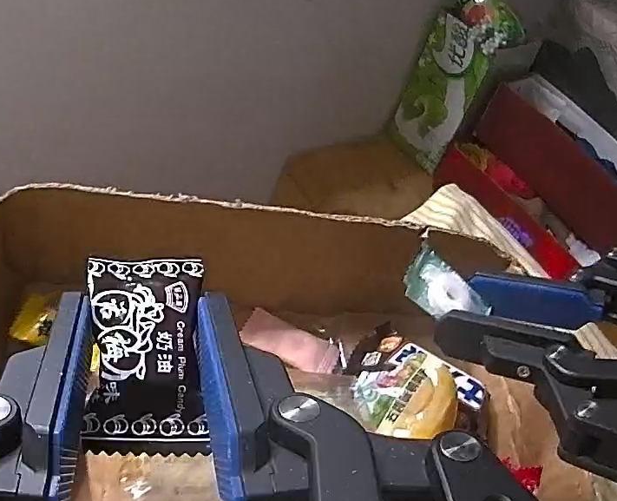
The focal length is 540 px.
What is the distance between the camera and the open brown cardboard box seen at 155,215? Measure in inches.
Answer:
8.6
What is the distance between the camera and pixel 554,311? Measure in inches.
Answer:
7.7
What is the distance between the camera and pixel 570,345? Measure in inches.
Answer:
6.4
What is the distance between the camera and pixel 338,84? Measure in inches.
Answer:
28.1
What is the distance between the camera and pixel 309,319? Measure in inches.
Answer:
10.8
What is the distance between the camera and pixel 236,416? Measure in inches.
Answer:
3.4
